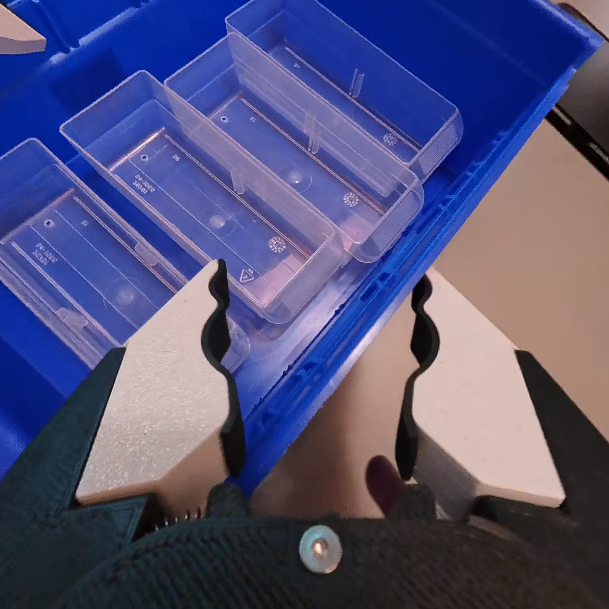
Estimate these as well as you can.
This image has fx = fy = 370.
Q1. Need to know how much deeper the spot at pixel [396, 42] is than the spot at pixel [327, 336]. In mm, please.
A1. around 48 millimeters

Q2. From where this photo was taken, how far away is the spot at pixel [330, 151]? In mm, please.
A2. around 233 millimeters

Q3. How far away from the viewer does the spot at pixel [273, 372] sit? In mm, please.
A3. around 206 millimeters

Q4. How much distance separates the camera from the spot at pixel [128, 413]? In mm, please.
A4. around 75 millimeters

Q5. Are the camera and the spot at pixel [502, 181] separated by more than 500 millimeters?
A5. no

Q6. How far do you reckon the spot at pixel [502, 181] is from the spot at pixel [131, 65]? In mm, please.
A6. around 251 millimeters

Q7. From where this photo was taken, how far away is the spot at pixel [131, 65]? In mm, please.
A7. around 215 millimeters

